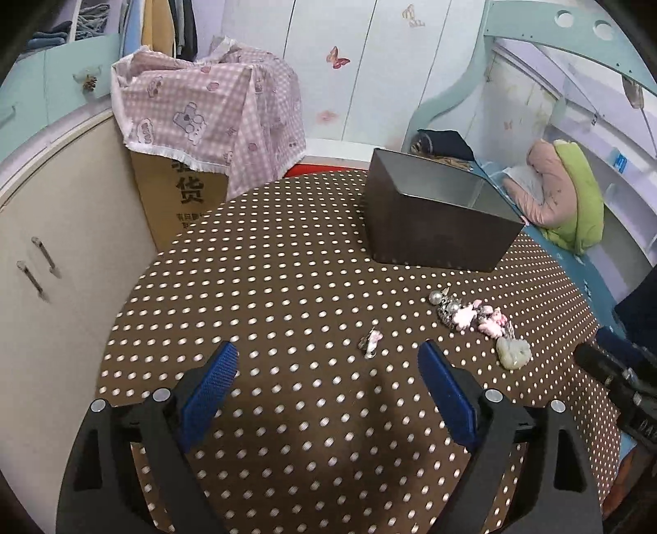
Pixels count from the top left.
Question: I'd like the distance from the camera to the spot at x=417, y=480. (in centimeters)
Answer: About 10.3 centimeters

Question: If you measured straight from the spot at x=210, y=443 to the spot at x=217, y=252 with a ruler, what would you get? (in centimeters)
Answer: About 14.6 centimeters

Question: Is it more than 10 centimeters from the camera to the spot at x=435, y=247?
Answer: Yes

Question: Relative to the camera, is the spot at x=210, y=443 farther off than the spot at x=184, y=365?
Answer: No

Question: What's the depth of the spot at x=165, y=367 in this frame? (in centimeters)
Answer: About 12.6 centimeters

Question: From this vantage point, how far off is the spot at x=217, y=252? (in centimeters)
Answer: About 19.7 centimeters

